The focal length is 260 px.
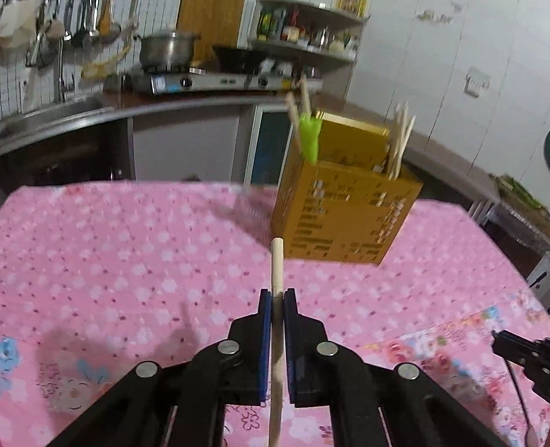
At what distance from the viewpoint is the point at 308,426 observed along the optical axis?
165 mm

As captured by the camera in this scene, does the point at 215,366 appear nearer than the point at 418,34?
Yes

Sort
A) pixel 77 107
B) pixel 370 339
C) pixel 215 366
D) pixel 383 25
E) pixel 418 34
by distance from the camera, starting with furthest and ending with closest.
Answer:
pixel 383 25 → pixel 418 34 → pixel 77 107 → pixel 370 339 → pixel 215 366

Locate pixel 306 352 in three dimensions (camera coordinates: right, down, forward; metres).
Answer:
(0.010, 0.043, 0.079)

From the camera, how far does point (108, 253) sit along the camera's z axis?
261 mm

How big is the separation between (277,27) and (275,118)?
2.501 feet

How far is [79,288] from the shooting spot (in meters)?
0.21

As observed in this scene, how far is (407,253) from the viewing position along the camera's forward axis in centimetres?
38.1

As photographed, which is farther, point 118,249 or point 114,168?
point 114,168

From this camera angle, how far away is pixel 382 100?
153.6 cm

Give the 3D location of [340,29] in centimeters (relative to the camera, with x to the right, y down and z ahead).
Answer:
(46.3, -138.6, 145.2)

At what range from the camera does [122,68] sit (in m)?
1.02

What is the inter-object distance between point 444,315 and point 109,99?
123.6 cm

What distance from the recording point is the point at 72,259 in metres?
0.24

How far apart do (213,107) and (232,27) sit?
76.7cm

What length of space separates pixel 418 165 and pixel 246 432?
115.2cm

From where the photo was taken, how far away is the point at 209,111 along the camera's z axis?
1044 mm

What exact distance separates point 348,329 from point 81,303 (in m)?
0.28

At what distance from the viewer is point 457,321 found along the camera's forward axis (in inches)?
11.05

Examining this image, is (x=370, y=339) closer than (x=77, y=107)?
Yes

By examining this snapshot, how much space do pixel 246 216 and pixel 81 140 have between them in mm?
787

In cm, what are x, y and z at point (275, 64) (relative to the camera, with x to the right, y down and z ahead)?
(-0.2, -111.5, 160.6)

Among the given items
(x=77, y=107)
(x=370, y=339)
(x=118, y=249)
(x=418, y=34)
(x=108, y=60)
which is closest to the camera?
(x=370, y=339)
